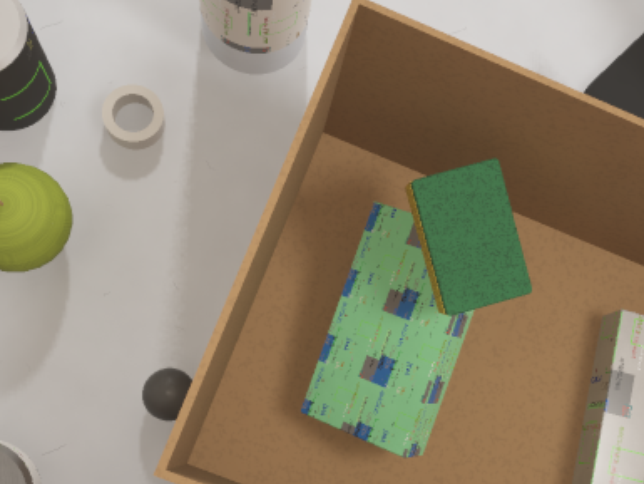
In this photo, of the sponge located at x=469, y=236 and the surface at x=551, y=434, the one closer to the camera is the sponge located at x=469, y=236.
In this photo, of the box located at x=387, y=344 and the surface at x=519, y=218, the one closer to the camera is the box located at x=387, y=344.
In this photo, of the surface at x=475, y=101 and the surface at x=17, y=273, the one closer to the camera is the surface at x=475, y=101.
